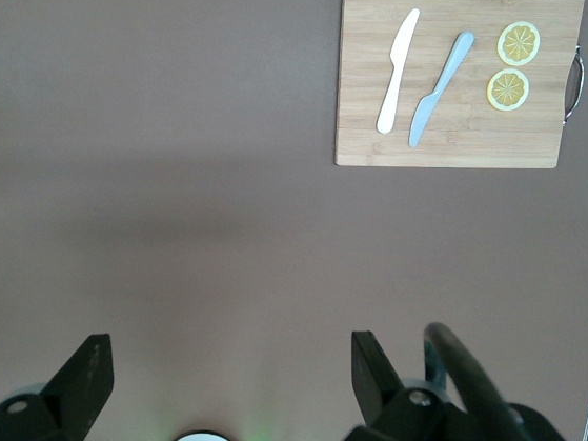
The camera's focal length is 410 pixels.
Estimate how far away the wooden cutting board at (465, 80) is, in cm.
58.7
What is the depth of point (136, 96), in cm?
59.7
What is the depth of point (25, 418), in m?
0.099
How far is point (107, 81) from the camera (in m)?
0.594
